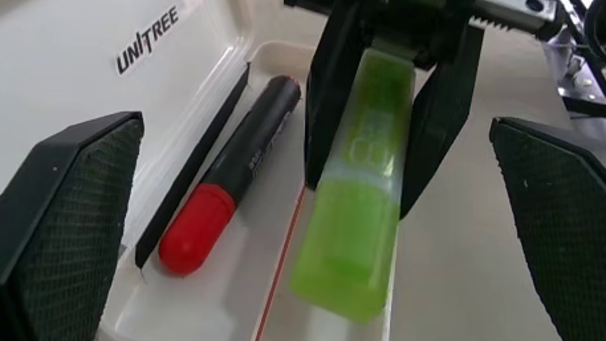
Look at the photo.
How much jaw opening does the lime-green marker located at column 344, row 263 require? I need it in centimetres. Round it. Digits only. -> 2
